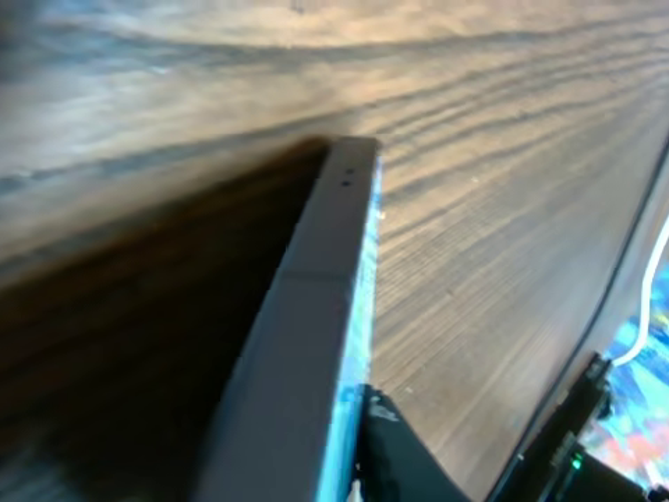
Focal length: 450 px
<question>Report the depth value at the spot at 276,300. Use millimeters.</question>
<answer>62 millimeters</answer>
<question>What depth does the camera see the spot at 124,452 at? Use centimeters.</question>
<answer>7.5 centimeters</answer>
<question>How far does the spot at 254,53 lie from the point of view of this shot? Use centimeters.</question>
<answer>6.5 centimeters</answer>
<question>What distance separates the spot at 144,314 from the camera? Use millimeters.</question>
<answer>67 millimeters</answer>
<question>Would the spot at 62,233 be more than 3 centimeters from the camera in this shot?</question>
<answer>Yep</answer>
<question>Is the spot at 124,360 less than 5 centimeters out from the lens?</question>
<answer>Nope</answer>
